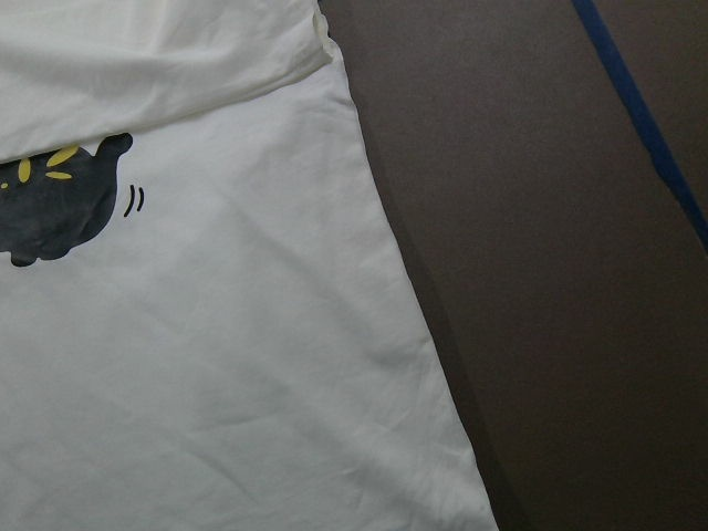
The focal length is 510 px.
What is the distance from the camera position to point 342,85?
0.31 m

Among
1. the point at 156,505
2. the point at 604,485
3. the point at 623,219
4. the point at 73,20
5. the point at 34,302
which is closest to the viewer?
the point at 604,485

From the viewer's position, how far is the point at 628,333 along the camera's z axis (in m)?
0.24

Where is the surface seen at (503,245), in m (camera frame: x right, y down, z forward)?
(0.078, -0.010, 0.268)

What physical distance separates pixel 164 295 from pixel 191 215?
5.3 centimetres

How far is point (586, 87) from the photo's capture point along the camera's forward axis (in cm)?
27.3

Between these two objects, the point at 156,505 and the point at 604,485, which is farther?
the point at 156,505

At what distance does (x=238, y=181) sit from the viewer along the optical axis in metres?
0.31

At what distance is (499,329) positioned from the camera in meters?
0.26

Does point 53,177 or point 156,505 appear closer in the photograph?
point 156,505

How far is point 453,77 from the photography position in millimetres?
295

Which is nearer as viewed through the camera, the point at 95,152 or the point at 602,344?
the point at 602,344

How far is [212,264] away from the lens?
30.9 cm

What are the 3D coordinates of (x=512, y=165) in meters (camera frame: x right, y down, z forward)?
(0.085, -0.053, 0.275)

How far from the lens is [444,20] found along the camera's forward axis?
304mm

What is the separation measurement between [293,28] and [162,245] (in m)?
0.16

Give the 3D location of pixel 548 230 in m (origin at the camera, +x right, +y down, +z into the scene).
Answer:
(0.099, -0.017, 0.263)

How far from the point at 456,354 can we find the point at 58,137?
0.31 metres

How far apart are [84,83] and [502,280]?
31.6 centimetres

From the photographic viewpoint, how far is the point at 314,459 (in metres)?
0.27

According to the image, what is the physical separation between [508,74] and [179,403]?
26.5 cm

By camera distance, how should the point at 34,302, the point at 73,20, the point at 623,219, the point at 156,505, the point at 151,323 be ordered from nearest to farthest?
the point at 623,219
the point at 156,505
the point at 151,323
the point at 34,302
the point at 73,20

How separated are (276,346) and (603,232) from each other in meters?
0.18
